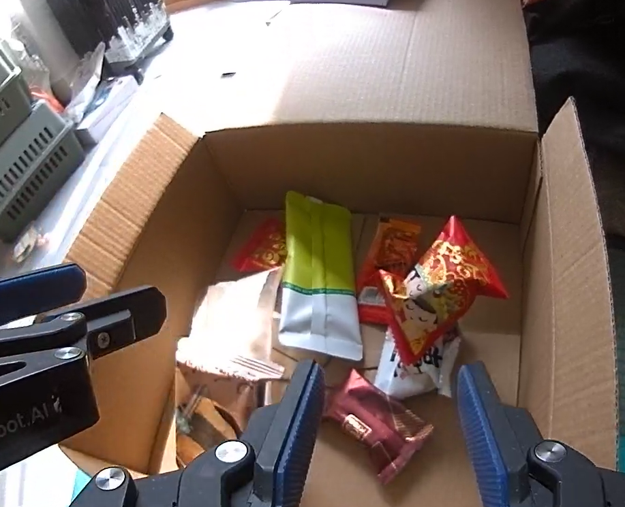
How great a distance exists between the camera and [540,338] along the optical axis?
0.567 ft

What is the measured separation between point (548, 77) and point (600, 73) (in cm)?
3.6

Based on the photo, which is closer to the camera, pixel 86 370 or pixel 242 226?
pixel 86 370

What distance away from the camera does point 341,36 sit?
0.301m

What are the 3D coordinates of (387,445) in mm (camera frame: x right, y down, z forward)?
(38, 105, 209)

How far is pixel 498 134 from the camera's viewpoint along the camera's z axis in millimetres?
221

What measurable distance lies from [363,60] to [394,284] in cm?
16.7

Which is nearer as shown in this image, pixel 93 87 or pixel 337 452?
pixel 337 452

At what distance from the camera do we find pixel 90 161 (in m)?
1.279

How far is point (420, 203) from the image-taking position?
0.959 feet

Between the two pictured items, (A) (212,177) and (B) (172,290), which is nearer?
(B) (172,290)

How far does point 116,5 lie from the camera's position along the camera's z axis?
4.235 feet

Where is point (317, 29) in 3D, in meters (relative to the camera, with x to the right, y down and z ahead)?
(-0.003, -0.188, 0.318)

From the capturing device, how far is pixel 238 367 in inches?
8.32

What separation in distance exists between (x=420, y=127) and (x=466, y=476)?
205mm

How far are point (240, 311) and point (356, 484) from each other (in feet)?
0.411

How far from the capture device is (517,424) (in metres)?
0.081
